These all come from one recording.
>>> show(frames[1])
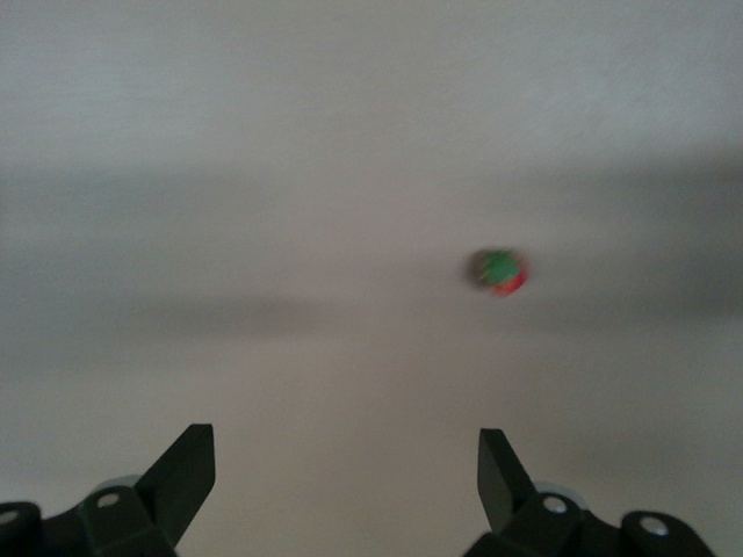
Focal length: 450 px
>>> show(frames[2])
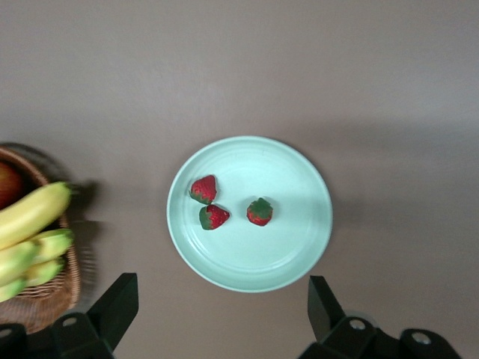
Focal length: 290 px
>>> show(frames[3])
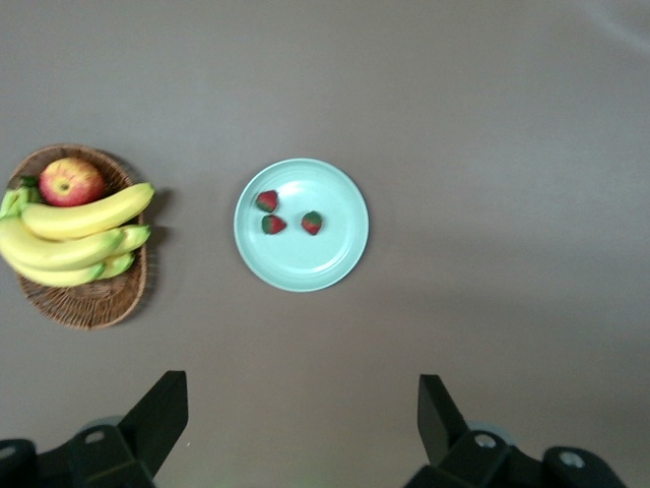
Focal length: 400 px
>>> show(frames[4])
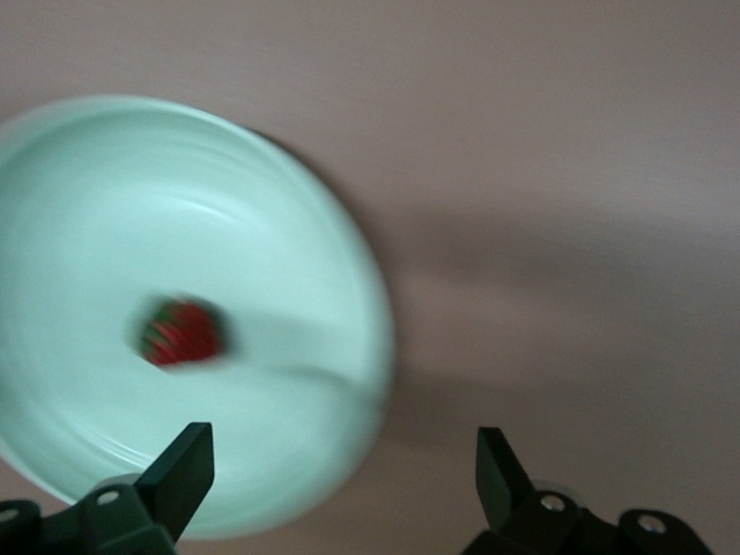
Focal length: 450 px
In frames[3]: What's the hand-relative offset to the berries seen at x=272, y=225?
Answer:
Left: 73 mm / up: 59 mm / forward: 427 mm.
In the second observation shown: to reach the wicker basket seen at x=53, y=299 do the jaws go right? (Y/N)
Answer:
N.
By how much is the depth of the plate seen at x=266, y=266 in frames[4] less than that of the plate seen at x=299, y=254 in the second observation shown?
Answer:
165 mm.
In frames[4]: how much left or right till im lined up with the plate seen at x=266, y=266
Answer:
Left: 37 mm.
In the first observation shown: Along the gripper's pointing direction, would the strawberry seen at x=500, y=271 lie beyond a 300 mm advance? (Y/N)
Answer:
N.
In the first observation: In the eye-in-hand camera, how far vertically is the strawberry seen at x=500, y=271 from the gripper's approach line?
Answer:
Up: 57 mm.
